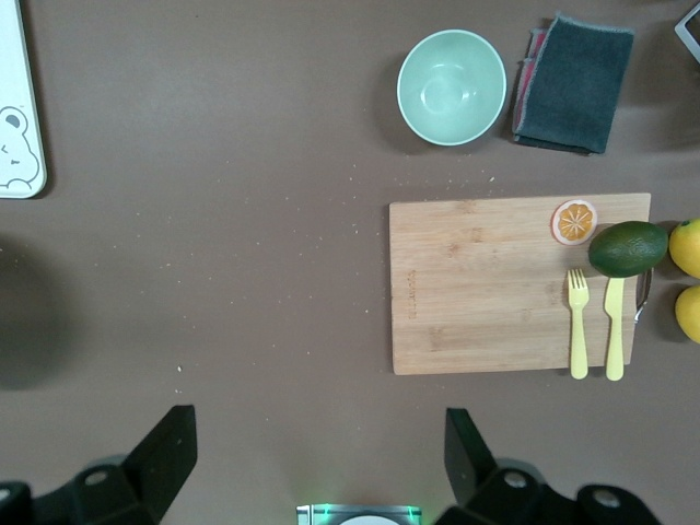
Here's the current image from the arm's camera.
Input: From where this photo was taken, how far away is the surface at 685,290 in mm? A rough figure will do. Digits only.
Output: 567
Input: What is the distance between the camera and the surface at 391,290 in mm? A rough figure will do. Digits only.
Output: 575
Input: What's the depth to the surface at 385,474 in mm? A rough figure will do. Digits only.
Output: 647
Input: please estimate depth for the surface at 156,296
(Unit: mm) A rough figure will do. Digits only.
Output: 582
Input: How far into the scene is the surface at 465,83, counting from the camera in mm? A rough figure will do. Digits only.
Output: 496
